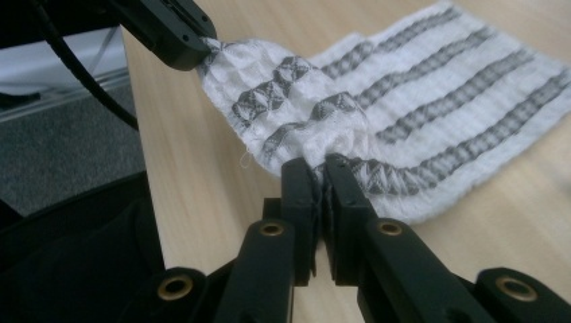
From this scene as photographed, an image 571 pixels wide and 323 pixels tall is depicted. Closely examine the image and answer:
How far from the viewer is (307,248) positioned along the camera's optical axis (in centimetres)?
7.7

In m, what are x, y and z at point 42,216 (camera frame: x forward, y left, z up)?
(0.350, 0.292, -0.066)

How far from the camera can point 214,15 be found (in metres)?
0.266

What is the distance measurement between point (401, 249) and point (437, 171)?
0.129 m

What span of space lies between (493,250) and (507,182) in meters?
0.046

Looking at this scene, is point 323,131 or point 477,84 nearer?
point 323,131

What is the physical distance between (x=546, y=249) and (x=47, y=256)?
368 mm

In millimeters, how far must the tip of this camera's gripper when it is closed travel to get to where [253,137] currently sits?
27

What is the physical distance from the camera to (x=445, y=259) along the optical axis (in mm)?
149

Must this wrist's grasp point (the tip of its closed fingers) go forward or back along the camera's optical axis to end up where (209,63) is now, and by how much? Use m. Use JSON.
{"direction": "forward", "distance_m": 0.024}

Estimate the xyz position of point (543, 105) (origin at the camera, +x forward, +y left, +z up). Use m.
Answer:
(0.201, -0.179, 0.039)

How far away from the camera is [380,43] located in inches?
9.43

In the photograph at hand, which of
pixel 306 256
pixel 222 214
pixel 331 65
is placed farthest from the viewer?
pixel 331 65

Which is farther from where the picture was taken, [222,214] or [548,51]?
[548,51]

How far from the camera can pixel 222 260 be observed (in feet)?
0.498

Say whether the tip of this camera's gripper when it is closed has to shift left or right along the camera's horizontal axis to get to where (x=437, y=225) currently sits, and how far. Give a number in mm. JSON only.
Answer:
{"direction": "right", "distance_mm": 74}

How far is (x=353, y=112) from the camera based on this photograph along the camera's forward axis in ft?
0.394

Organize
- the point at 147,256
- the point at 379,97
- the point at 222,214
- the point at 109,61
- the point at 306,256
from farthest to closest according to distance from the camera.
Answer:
the point at 109,61
the point at 147,256
the point at 379,97
the point at 222,214
the point at 306,256

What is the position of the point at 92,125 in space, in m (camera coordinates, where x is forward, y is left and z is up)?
(1.042, 0.690, 0.127)

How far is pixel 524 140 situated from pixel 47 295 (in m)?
0.372

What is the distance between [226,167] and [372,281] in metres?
0.128

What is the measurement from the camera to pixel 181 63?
0.138m

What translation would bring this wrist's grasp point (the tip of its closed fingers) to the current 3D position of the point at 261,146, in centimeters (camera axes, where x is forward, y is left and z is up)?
(0.0, 1.8, 1.2)

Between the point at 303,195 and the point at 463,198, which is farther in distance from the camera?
the point at 463,198

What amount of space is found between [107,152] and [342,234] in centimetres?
109.7

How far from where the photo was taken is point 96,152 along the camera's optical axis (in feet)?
3.225

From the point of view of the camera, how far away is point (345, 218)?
0.075 meters
